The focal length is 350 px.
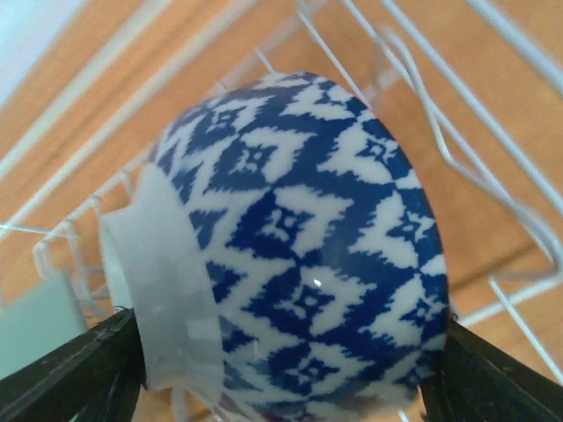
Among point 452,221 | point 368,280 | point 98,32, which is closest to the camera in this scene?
point 368,280

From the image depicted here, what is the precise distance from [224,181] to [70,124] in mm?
290

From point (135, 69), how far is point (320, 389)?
0.28 meters

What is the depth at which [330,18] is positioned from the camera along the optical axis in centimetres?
20.4

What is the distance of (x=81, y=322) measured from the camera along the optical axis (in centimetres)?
12.7

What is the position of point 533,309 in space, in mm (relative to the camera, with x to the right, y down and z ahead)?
(108, 43, 145)

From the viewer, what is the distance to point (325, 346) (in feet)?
0.24

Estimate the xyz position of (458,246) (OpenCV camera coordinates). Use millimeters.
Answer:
(84, 18, 160)

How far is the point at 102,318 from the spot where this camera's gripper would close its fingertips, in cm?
20.9

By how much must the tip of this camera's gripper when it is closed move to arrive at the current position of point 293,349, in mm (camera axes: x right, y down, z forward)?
(2, -4, -23)

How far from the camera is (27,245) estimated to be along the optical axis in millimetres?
304

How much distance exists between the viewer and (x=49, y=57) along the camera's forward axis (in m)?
0.33

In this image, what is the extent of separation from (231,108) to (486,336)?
0.483ft

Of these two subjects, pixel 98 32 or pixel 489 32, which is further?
pixel 98 32

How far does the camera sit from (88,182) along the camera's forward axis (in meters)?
0.28

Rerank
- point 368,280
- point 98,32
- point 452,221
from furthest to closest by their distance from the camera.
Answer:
point 98,32
point 452,221
point 368,280

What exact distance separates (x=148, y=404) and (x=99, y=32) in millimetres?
300

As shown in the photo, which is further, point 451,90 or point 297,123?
point 451,90

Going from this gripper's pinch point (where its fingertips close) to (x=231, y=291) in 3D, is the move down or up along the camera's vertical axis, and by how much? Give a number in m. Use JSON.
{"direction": "up", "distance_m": 0.017}

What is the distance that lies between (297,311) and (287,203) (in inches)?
0.86

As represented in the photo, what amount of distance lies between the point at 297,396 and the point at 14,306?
136 millimetres

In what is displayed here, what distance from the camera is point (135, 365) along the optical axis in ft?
0.28

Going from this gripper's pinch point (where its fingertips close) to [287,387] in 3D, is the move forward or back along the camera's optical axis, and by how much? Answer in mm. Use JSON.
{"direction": "back", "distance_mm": 19}

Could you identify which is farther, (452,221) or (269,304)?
(452,221)

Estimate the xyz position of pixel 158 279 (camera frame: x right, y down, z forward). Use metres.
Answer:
(-0.026, 0.016, 0.075)

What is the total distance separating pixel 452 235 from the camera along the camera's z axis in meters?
0.16

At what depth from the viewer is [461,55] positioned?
170mm
